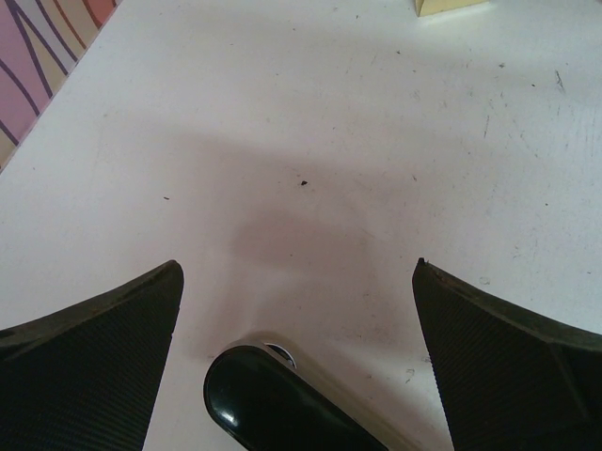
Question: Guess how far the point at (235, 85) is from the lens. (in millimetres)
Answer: approx. 239 millimetres

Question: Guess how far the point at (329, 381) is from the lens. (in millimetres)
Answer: approx. 173 millimetres

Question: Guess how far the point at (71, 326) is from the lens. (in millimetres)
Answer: approx. 82 millimetres

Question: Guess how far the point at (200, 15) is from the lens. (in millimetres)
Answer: approx. 264 millimetres

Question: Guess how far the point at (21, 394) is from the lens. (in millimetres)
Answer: approx. 63 millimetres

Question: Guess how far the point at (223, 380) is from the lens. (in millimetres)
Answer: approx. 122 millimetres

